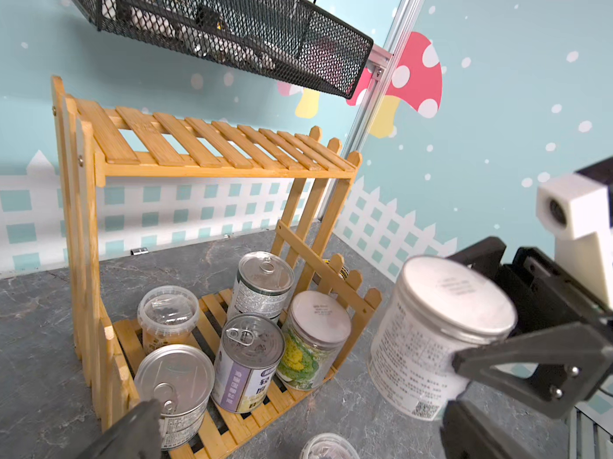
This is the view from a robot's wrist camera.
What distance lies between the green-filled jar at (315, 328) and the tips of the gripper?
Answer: 271 millimeters.
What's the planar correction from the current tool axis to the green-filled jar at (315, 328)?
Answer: Right: 21 millimeters; down: 153 millimeters.
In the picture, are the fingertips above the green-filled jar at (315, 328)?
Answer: No.
